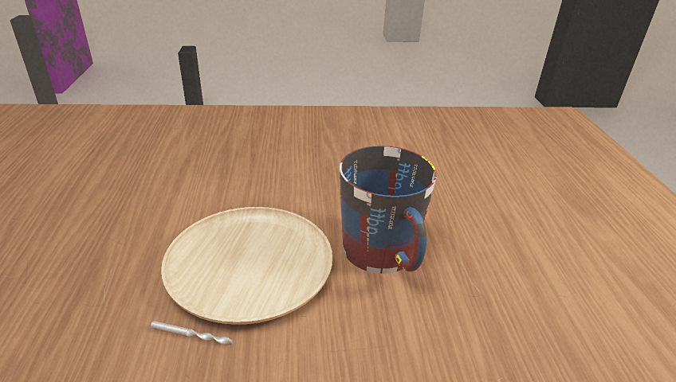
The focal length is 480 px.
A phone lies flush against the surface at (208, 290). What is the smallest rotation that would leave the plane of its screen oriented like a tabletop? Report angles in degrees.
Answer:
0 degrees.
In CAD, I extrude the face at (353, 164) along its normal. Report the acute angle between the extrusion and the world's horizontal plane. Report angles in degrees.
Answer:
4 degrees.
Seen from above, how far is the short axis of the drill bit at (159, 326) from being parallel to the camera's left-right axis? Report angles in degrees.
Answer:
79 degrees.
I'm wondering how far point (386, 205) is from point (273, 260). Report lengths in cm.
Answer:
12.4 cm.
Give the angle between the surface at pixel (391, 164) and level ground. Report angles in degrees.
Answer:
86 degrees.
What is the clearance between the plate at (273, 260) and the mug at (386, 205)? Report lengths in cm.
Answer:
1.3 cm.
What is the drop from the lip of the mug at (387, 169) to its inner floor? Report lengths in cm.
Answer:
8.7 cm.
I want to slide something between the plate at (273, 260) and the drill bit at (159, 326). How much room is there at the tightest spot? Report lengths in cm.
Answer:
0.9 cm.
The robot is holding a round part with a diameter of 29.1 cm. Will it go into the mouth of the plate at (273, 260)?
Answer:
Nope.
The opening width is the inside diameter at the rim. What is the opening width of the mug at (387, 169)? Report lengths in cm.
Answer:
8.0 cm.
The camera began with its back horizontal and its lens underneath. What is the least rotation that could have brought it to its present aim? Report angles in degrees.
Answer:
56 degrees.
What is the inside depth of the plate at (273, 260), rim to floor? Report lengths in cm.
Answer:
1.0 cm.
